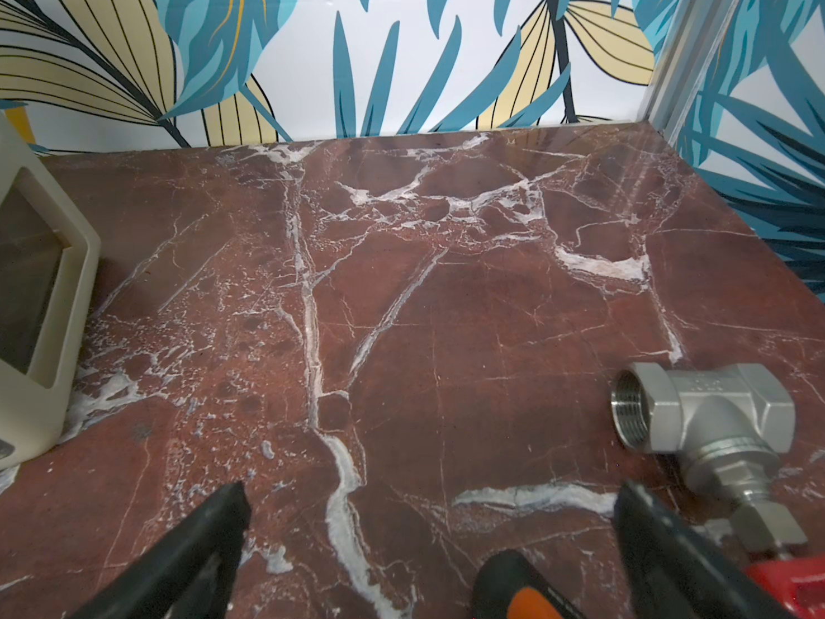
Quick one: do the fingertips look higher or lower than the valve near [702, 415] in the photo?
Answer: Lower.
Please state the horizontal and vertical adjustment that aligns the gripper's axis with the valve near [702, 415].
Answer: Right: 0.117 m, then down: 0.031 m.
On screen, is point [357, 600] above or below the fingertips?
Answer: Below.
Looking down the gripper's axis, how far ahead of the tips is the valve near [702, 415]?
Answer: Approx. 0.060 m.
